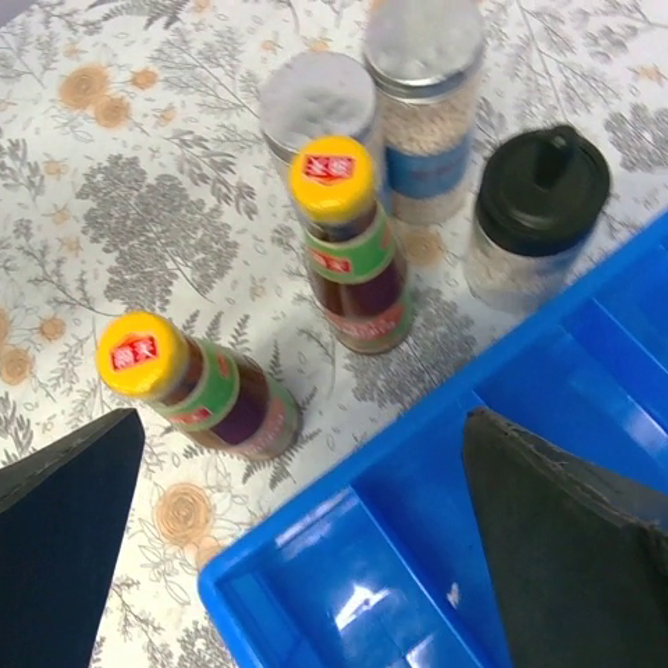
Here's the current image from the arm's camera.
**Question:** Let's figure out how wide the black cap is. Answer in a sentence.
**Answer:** I'd say 59 mm.

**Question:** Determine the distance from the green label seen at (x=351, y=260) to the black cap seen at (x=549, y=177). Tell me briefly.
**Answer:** approx 104 mm

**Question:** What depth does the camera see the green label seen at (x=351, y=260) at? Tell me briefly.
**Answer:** 263 mm from the camera.

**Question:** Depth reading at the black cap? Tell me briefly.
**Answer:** Depth: 280 mm.

